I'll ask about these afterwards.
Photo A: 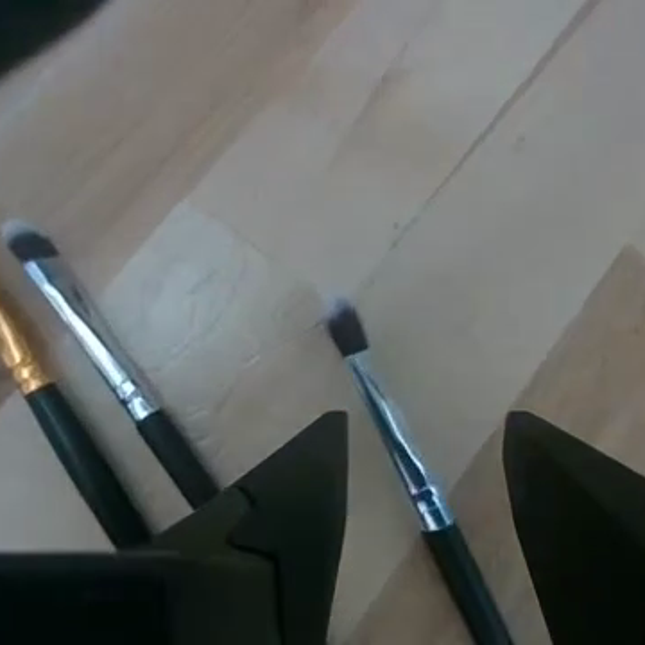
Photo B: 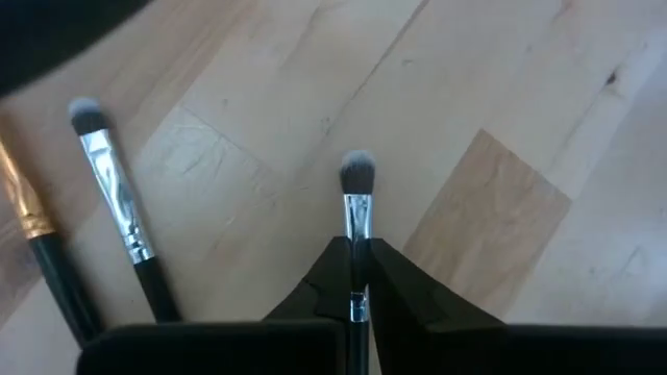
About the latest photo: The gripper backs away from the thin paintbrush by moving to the right.
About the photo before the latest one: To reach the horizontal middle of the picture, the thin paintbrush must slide left.
